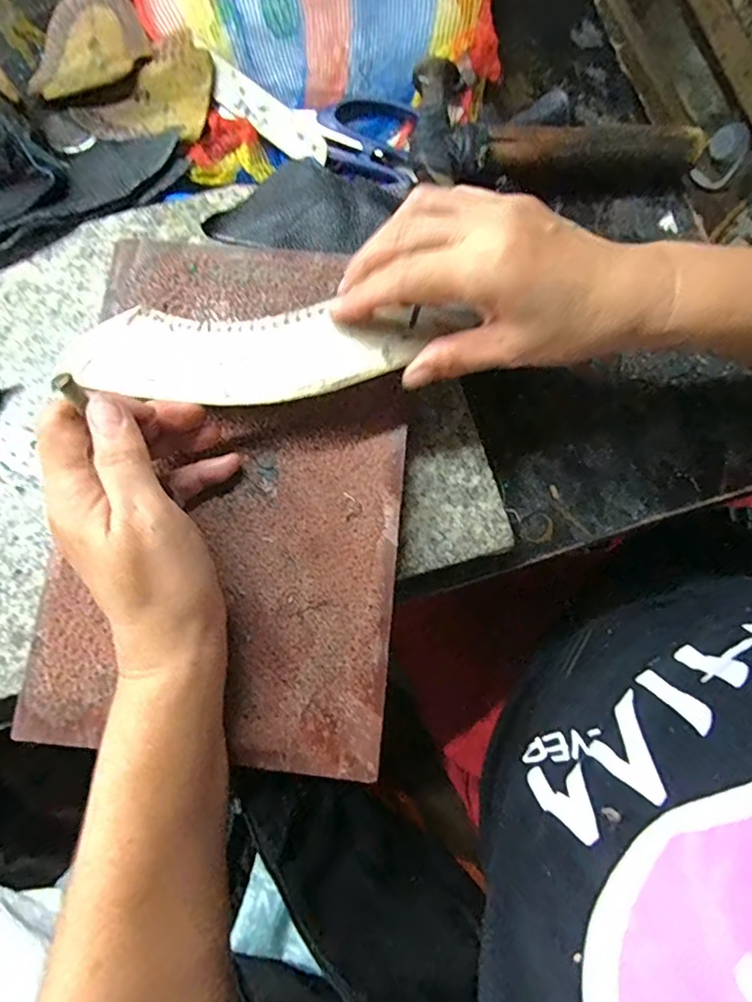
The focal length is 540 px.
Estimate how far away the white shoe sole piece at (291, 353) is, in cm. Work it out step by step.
Opposite edges: (73, 343), (472, 327)
True span across the view ~ 20.8 cm
Span in the image = sqrt((472 - 73)**2 + (343 - 327)**2) = 399 px
Depth = focal length * true span / span in the image = 540 * 20.8 / 399 = 28.2 cm
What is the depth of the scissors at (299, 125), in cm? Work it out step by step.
Opposite edges: (214, 78), (416, 183)
True span across the view ~ 15.2 cm
Span in the image = sqrt((416 - 214)**2 + (183 - 78)**2) = 228 px
Depth = focal length * true span / span in the image = 540 * 15.2 / 228 = 36.0 cm
